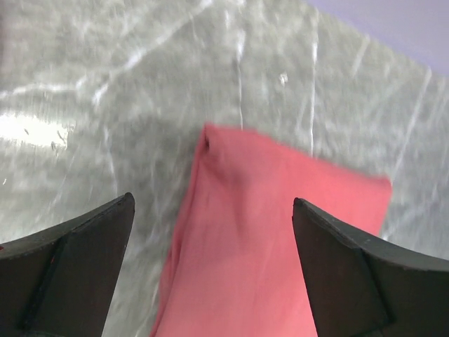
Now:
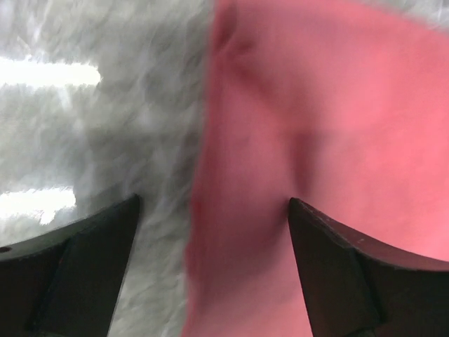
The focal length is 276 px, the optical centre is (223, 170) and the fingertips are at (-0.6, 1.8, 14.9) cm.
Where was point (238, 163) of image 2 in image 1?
[204, 214]
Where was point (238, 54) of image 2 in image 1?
[210, 162]
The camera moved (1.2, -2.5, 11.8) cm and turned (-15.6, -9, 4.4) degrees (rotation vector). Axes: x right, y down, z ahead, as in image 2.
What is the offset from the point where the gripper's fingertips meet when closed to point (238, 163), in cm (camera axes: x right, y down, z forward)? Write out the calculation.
Same point in image 1: (204, 214)
Lens distortion: too large to triangulate
Depth ≈ 14.8 cm
Right of the camera = (x - centre x) × depth / focal length = (238 - 223) × 14.8 / 276 = 0.8 cm
Down from the camera = (y - centre y) × depth / focal length = (163 - 170) × 14.8 / 276 = -0.4 cm
Offset = (right, down, depth) - fingertips = (0.8, -0.4, 14.8) - (-0.6, 1.8, 14.9) = (1.4, -2.2, -0.1) cm
Is that point where the fingertips would close? no
